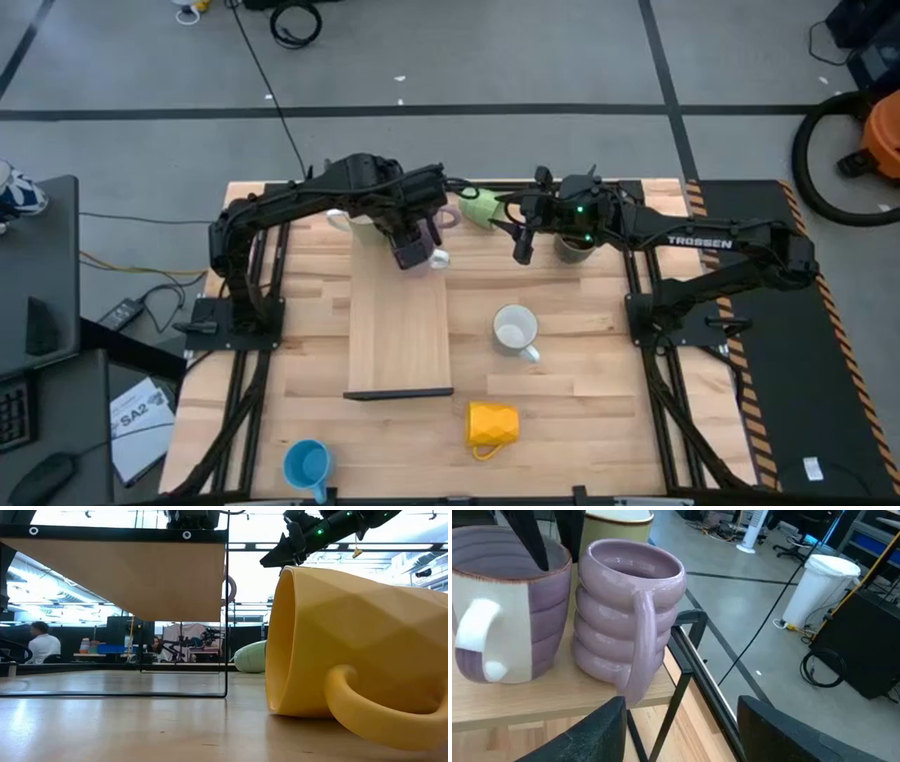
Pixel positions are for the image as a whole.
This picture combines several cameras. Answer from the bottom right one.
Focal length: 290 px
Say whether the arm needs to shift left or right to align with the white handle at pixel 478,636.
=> left
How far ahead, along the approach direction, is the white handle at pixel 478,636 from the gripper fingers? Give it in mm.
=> 65 millimeters
